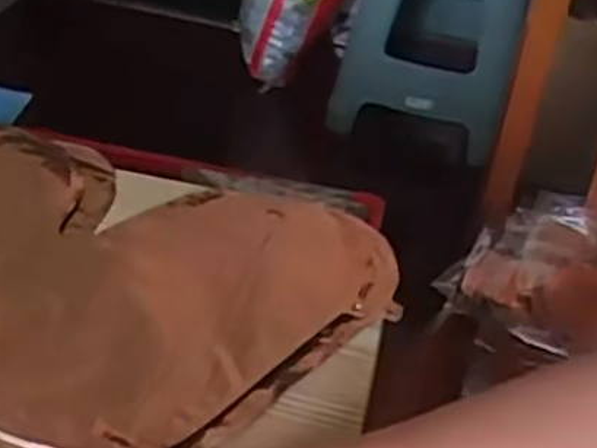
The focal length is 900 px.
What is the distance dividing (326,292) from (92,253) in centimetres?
13.8

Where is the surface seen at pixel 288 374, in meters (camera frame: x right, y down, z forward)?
(-0.006, 0.078, 0.461)

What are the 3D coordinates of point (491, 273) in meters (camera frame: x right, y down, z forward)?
(0.189, 0.050, 0.898)

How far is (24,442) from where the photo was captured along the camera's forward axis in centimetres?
40.9

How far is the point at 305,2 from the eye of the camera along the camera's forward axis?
2.34m

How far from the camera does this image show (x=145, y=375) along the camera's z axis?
45.0 centimetres

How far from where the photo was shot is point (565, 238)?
38.71 inches

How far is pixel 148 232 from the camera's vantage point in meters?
0.53

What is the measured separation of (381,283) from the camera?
1.722ft

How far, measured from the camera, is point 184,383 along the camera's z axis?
0.45 meters

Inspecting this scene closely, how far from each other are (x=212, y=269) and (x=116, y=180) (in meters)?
0.12

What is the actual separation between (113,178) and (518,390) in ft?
1.01

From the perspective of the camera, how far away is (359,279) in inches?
20.48

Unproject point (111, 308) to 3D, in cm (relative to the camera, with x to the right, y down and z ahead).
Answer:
(-10.3, 4.7, 48.6)

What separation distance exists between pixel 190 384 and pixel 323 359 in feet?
0.24

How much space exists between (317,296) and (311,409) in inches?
2.81

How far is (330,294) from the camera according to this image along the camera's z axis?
50.4 cm
